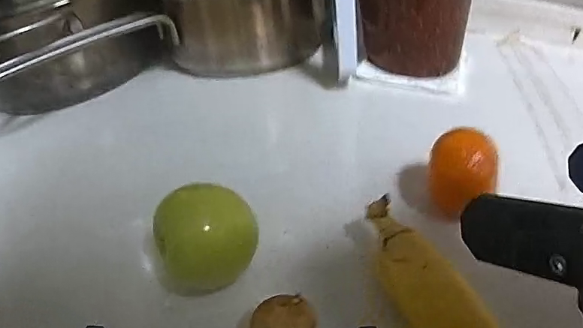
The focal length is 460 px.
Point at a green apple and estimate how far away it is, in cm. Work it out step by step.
Pixel: (203, 230)
Opposite edges: (187, 184), (226, 285)
Span in pixels = √((226 − 187)² + (285 − 184)²) = 108 px
Real span ≈ 4.8 cm
Depth = focal length × real span ÷ span in pixels = 460 × 4.8 ÷ 108 = 20.4 cm
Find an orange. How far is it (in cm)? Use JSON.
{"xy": [462, 169], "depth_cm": 20.5}
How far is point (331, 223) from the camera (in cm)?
24.0
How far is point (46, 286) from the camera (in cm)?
23.5
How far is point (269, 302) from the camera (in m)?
0.182
